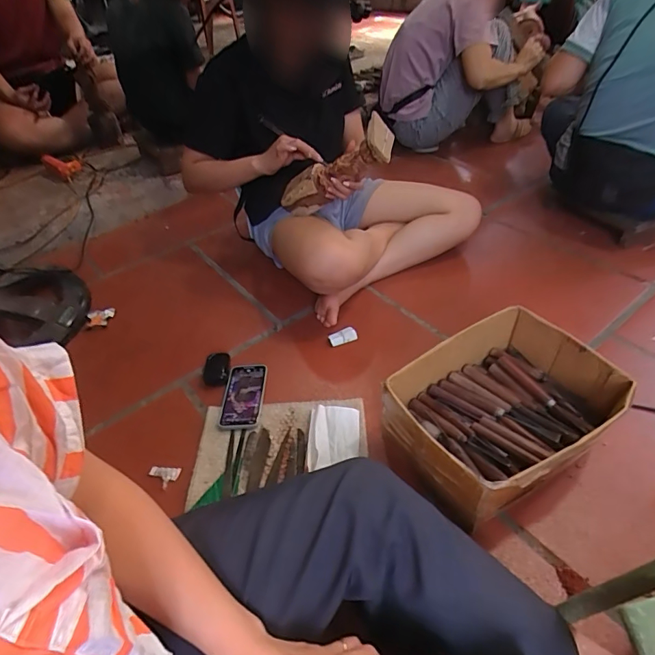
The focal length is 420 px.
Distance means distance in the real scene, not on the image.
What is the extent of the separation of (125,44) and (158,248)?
0.581 m

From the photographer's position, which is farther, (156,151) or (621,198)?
(156,151)

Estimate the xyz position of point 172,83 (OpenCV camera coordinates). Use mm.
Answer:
(-418, -660, 1146)

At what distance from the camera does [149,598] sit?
0.362 m

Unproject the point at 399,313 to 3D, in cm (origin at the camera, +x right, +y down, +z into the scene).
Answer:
(17.0, -3.3, 100.7)

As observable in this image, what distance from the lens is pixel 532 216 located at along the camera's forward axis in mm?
1228

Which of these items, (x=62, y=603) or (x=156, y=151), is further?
(x=156, y=151)

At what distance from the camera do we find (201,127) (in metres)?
1.160

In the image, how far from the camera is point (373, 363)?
896 millimetres

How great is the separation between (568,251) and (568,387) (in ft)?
1.772

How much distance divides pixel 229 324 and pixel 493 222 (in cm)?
79.8

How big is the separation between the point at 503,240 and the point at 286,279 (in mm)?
610

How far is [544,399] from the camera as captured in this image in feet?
2.362

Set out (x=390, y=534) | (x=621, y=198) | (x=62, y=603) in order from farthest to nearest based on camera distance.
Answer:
(x=621, y=198), (x=390, y=534), (x=62, y=603)

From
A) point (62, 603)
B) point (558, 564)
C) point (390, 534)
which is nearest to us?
point (62, 603)

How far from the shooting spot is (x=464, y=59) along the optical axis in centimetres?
128.5

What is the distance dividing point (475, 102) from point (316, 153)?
0.866 meters

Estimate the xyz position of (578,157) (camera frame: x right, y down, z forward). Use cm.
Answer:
(63.9, -43.1, 107.8)

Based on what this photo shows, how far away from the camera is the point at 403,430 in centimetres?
66.2

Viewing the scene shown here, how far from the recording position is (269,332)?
981 mm

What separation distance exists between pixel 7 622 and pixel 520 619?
457 millimetres

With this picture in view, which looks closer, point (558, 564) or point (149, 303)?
point (558, 564)

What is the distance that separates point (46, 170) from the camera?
141.2 cm
